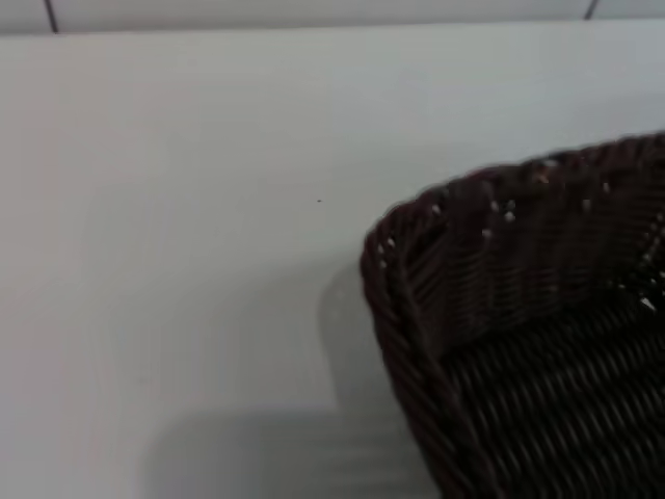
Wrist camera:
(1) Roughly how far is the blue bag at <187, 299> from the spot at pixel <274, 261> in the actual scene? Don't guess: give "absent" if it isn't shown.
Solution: absent
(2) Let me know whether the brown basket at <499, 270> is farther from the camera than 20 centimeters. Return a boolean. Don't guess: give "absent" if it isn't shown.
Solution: True
